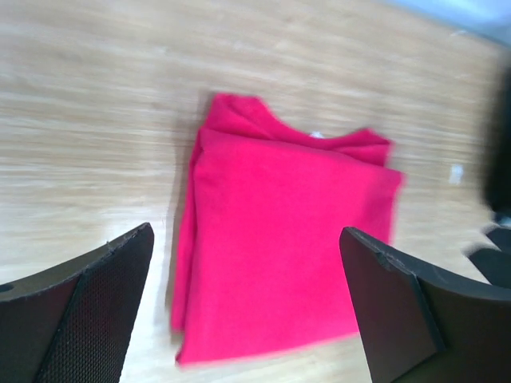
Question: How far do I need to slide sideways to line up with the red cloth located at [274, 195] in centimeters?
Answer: 2.1 to the right

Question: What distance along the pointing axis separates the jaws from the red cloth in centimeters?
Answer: 10.3

